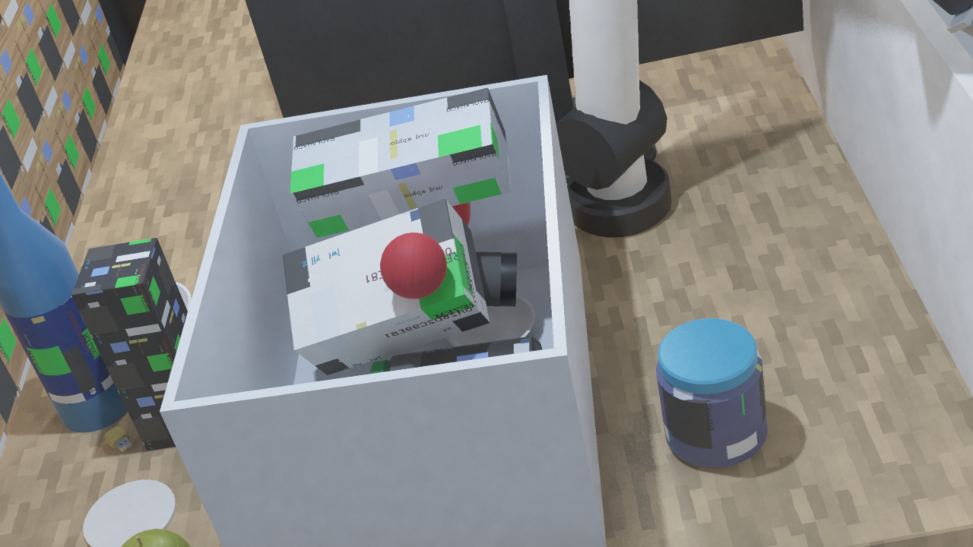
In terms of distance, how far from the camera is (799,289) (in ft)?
4.196

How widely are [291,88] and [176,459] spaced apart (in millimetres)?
454

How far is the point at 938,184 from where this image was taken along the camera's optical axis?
1112mm

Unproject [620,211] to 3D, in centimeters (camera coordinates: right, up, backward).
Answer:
(13.9, 6.4, -137.6)

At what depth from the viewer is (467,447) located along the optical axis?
3.246ft

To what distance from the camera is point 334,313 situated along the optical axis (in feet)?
3.827

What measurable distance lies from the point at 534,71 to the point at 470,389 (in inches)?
23.68

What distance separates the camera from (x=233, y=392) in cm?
111.5

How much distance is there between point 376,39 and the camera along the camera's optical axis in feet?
4.781

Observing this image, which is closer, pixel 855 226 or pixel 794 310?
pixel 794 310

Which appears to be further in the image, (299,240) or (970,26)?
(299,240)

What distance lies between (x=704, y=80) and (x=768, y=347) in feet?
1.622

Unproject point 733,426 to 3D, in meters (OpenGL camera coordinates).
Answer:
(0.202, -0.125, -1.084)

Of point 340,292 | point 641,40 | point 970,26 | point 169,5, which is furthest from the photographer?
point 169,5

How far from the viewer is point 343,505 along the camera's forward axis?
102.9 cm

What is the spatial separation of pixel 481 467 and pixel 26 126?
3.972 feet

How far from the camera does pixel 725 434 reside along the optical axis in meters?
1.088

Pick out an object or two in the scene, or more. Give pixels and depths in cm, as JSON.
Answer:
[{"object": "box", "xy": [400, 162], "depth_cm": 117.6}]
